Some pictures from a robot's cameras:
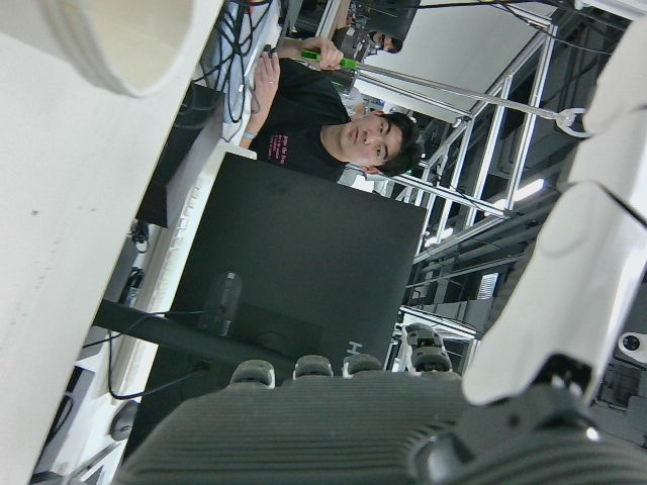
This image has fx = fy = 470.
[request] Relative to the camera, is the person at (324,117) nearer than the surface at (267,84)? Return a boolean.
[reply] False
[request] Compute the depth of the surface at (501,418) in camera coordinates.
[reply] ~0.076 m
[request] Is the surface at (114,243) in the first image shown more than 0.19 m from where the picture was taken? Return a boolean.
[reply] True
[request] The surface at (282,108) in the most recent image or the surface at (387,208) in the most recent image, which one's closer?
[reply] The surface at (387,208) in the most recent image
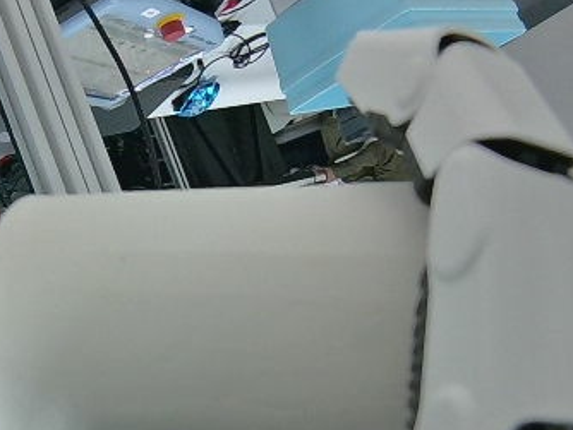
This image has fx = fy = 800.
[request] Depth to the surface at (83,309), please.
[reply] ~0.117 m
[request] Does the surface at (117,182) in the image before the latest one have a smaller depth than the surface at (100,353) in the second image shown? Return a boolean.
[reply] False
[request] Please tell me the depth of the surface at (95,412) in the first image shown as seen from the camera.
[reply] ~0.799 m
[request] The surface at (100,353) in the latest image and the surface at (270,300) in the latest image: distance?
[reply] ~0.027 m
